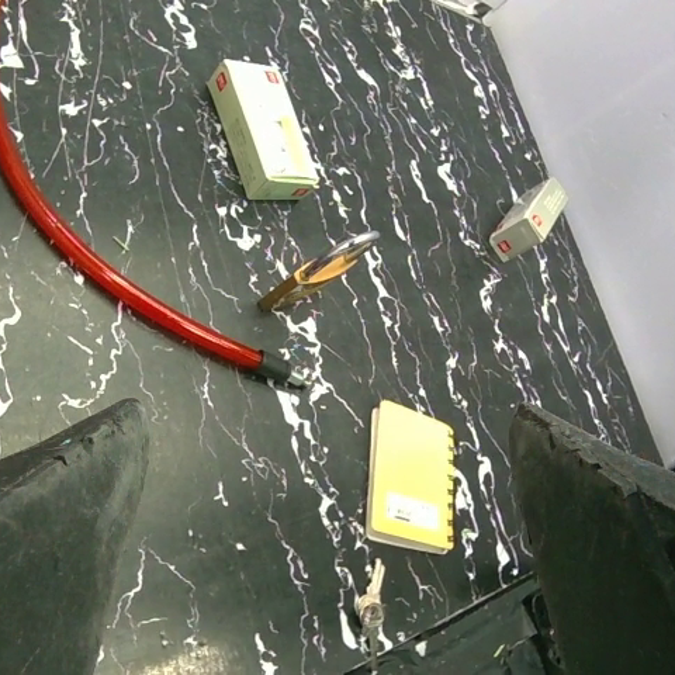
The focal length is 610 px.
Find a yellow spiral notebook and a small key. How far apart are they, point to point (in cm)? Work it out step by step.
Yellow spiral notebook: pixel (411, 464), depth ~ 48.3 cm
Small key: pixel (370, 608), depth ~ 42.4 cm
Difference across the image ~ 9.6 cm
Depth difference = 48.3 - 42.4 = 5.9 cm
Distance = sqrt(difference across the image**2 + depth difference**2) = sqrt(9.6**2 + 5.9**2) = 11.3 cm
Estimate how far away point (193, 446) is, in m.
0.389
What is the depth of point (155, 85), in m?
0.477
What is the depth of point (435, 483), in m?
0.490
